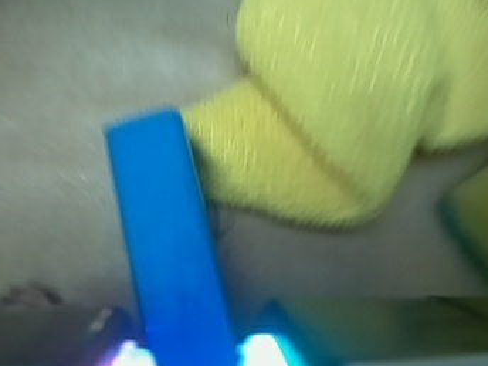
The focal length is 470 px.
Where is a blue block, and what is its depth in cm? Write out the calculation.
Location: (190, 339)
Edges: (138, 301), (220, 284)
Span in the image = sqrt((220 - 138)**2 + (301 - 284)**2) = 84 px
True span ~ 1.5 cm
Depth = focal length * true span / span in the image = 470 * 1.5 / 84 = 8.4 cm
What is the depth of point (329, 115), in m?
0.097
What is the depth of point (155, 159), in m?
0.087
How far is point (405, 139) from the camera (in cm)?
9.1
